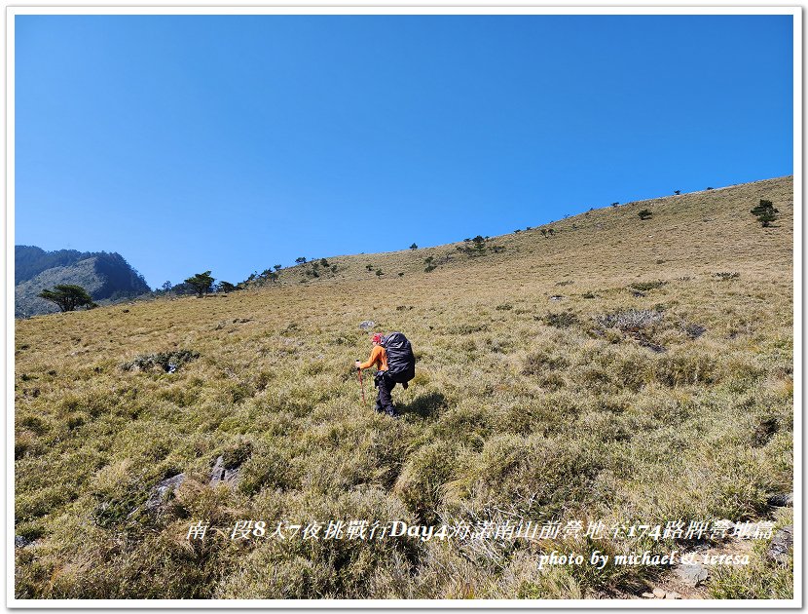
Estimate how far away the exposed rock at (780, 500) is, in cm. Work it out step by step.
Endpoints: (767, 501), (793, 499)
True size ≈ 32.0 cm
Size in pixels = √((793 - 767)² + (501 - 499)²) = 26 px
Focal length ≈ 320 px
Distance = focal length · true size / size in pixels = 320 · 32.0 / 26 = 393.8 cm
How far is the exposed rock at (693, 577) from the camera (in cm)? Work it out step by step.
Endpoints: (675, 574), (708, 574)
True size ≈ 34.3 cm
Size in pixels = 708 - 675 = 33 px
Distance = focal length · true size / size in pixels = 320 · 34.3 / 33 = 332.6 cm
